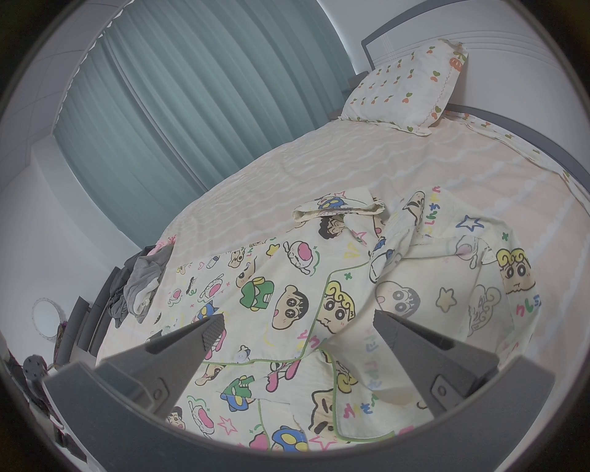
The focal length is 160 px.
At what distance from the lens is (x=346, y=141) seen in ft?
1.590

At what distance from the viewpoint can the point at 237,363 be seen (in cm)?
15.0

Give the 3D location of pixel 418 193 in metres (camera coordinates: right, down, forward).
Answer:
(0.130, -0.044, 0.137)

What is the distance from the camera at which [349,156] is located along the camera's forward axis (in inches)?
15.45

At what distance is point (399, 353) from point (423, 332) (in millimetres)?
20

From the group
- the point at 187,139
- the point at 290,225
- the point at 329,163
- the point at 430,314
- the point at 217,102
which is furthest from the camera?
the point at 187,139

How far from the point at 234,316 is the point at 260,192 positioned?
1.329 feet

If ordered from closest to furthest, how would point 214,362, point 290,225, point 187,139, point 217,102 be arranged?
point 214,362 < point 290,225 < point 217,102 < point 187,139

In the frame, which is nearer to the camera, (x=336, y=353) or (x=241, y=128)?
(x=336, y=353)

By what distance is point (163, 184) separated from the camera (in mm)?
1331

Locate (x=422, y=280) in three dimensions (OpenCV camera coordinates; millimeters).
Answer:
(123, 42, 125)

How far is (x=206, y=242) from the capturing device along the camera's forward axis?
1.451ft

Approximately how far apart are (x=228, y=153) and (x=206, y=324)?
5.005ft

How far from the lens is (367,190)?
0.226 m

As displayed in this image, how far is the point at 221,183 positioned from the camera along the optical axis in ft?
3.516

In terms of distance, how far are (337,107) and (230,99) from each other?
35.13 inches

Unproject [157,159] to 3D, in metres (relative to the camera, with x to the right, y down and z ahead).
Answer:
(-1.328, -0.752, 1.149)

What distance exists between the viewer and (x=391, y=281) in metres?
0.145

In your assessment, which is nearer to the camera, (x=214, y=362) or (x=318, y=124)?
(x=214, y=362)

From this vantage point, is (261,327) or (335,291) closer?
(335,291)

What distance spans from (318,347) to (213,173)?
162.3 cm

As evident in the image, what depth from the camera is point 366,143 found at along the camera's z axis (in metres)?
0.410

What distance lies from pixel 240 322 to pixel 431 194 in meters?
0.276
